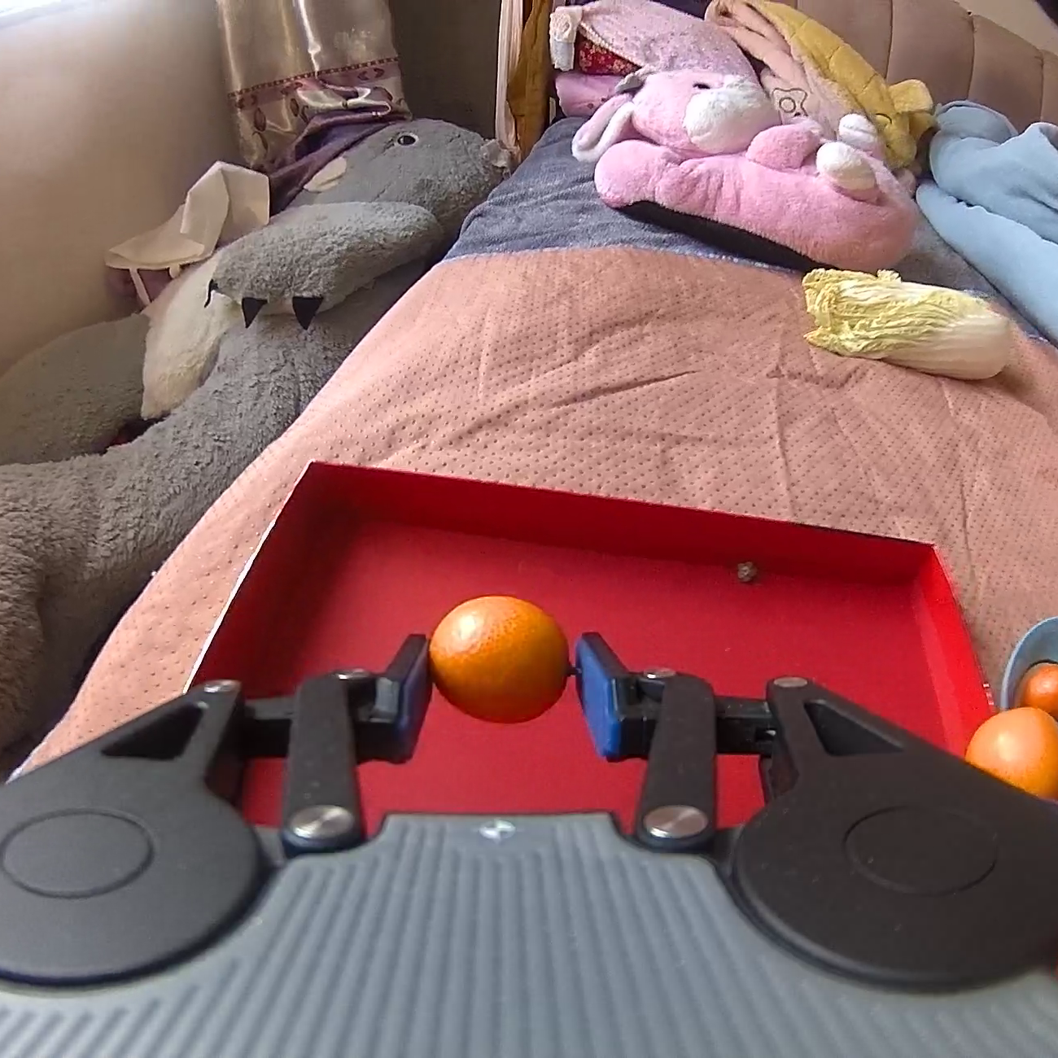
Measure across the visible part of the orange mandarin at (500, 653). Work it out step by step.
Real size ≈ 3.0 cm
Edge pixels: (500, 595), (500, 723)
Apparent size = 723 - 595 = 128 px
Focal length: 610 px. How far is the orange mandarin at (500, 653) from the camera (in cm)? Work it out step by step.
Depth = focal length · real size / apparent size = 610 · 3.0 / 128 = 14.3 cm
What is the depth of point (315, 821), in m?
0.060
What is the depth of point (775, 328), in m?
0.456
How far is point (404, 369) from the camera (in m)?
0.391
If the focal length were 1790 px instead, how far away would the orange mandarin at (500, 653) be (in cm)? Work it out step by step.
Depth = focal length · real size / apparent size = 1790 · 3.0 / 128 = 42.0 cm
